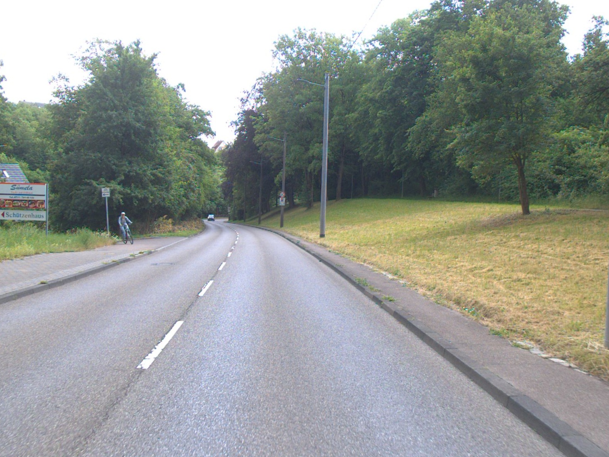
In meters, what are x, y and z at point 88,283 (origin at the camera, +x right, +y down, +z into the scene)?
(-4.92, 1.20, 15.13)

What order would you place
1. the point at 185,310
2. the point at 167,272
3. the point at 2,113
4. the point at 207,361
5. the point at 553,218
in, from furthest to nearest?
the point at 2,113, the point at 553,218, the point at 167,272, the point at 185,310, the point at 207,361

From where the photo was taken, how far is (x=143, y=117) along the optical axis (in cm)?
4440

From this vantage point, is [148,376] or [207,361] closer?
[148,376]

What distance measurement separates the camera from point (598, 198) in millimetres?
36280

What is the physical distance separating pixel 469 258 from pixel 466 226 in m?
11.6

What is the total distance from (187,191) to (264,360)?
178 ft

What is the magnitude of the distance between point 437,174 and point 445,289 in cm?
6038

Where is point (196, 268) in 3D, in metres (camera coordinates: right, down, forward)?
(-3.20, 1.11, 19.75)

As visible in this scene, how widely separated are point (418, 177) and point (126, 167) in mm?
35952

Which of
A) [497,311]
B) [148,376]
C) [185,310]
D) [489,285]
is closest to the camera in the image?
[148,376]

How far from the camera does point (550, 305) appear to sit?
9621 mm

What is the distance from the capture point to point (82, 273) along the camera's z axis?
54.1ft

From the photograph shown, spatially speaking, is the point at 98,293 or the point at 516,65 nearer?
the point at 98,293

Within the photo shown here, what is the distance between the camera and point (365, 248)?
26.1 m

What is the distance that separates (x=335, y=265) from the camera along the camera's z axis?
19.7 meters

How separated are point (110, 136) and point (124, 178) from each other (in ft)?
8.96

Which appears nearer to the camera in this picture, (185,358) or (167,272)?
(185,358)

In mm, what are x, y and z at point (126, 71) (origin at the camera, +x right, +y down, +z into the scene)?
(-12053, -10155, 44925)

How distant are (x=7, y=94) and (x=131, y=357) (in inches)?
2422

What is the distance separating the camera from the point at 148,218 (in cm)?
5381

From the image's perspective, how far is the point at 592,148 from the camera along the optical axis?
38.3 meters

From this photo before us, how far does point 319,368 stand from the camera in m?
6.93
